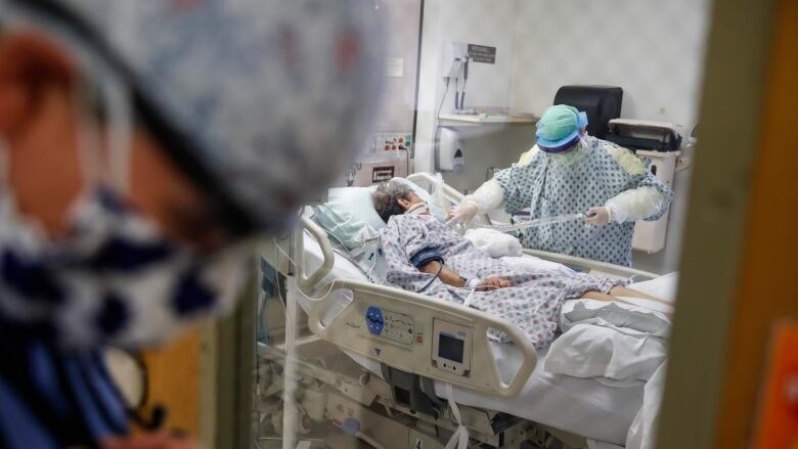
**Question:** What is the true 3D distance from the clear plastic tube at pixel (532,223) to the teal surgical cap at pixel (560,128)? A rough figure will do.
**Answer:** Around 0.5 meters

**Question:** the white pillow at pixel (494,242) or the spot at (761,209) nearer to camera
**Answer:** The spot at (761,209)

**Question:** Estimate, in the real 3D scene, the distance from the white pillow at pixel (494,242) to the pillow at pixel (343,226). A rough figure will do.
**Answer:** Around 0.7 meters

